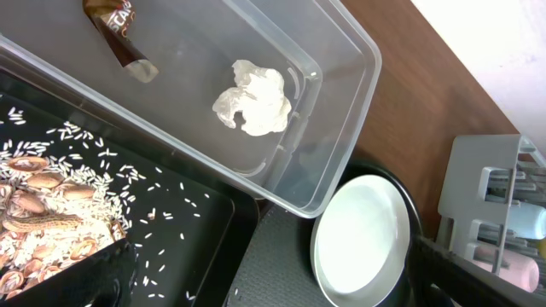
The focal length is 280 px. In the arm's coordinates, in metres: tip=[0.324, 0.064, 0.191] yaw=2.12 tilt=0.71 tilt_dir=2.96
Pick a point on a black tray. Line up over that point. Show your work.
Black tray: pixel (201, 258)
Spot straight below the gripper: (170, 196)
Offset right in the picture ≈ 0.033 m
Offset up in the picture ≈ -0.066 m
Picture right, in the arm's axes = (cos(yaw), sin(yaw)) = (cos(2.12), sin(2.12)) = (-0.522, 0.853)
Picture up, in the arm's axes = (-sin(yaw), cos(yaw)) = (-0.853, -0.522)
Move = offset right · picture right + offset up · picture up = 0.033 · (-0.522, 0.853) + (-0.066) · (-0.853, -0.522) = (0.039, 0.063) m
New position = tip + move = (0.324, 0.064) + (0.039, 0.063) = (0.363, 0.127) m
Distance to move = √(0.039² + 0.063²) = 0.074 m
Lined up before the move (within 0.02 m)? 0.074 ≥ 0.02, so no
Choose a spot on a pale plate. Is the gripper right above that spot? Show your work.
Pale plate: pixel (361, 230)
Spot straight below the gripper: (170, 196)
Offset right in the picture ≈ 0.266 m
Offset up in the picture ≈ -0.061 m
Picture right, in the arm's axes = (cos(yaw), sin(yaw)) = (cos(2.12), sin(2.12)) = (-0.522, 0.853)
Picture up, in the arm's axes = (-sin(yaw), cos(yaw)) = (-0.853, -0.522)
Move = offset right · picture right + offset up · picture up = 0.266 · (-0.522, 0.853) + (-0.061) · (-0.853, -0.522) = (-0.087, 0.259) m
New position = tip + move = (0.324, 0.064) + (-0.087, 0.259) = (0.237, 0.323) m
Distance to move = √((-0.087)² + 0.259²) = 0.273 m
Lined up (within 0.02 m)? 0.273 ≥ 0.02, so no
